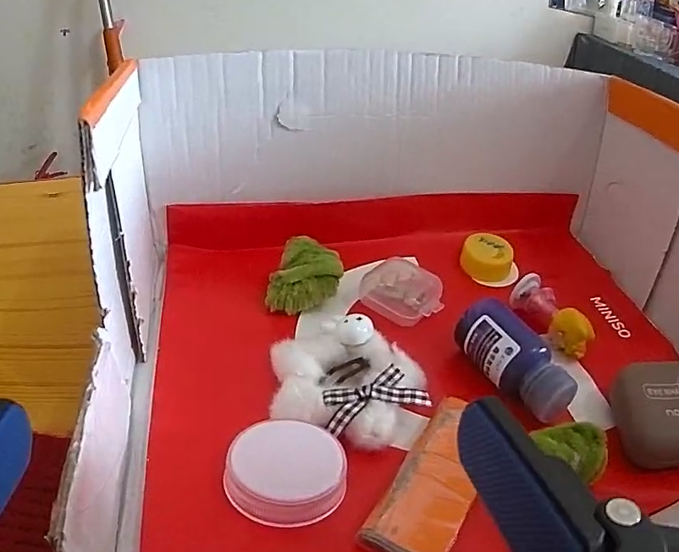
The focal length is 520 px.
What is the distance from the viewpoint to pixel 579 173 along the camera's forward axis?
0.304 meters

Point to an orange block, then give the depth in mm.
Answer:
[425, 492], 154 mm

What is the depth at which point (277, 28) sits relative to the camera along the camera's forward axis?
43.38 inches

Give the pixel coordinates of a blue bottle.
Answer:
(514, 356)

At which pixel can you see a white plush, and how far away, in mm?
(349,386), 188 mm

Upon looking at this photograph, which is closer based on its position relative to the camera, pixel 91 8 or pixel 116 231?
pixel 116 231

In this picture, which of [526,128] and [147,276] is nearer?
[147,276]

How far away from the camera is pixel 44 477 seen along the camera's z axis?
0.154 metres

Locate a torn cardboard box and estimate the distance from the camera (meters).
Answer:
(370, 107), 0.262 meters

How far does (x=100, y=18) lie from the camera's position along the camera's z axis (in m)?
1.006

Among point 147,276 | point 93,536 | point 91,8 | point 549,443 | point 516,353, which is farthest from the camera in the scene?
point 91,8

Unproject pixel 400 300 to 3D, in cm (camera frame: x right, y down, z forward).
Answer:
(2.8, 1.1, 24.2)

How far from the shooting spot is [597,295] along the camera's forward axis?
27.1cm

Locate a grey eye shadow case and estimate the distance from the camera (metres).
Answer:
(666,416), 0.170 metres

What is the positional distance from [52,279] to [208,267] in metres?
0.090

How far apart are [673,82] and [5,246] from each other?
45.38 inches

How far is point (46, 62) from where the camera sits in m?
1.040

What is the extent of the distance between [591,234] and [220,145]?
0.235 metres

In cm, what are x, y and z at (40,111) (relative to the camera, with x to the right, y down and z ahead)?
(-74.5, -42.0, 110.7)

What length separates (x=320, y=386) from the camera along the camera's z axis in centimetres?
18.9

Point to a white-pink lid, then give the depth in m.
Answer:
[285, 471], 0.154 m

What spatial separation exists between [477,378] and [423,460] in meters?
0.062

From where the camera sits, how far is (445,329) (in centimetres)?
24.3
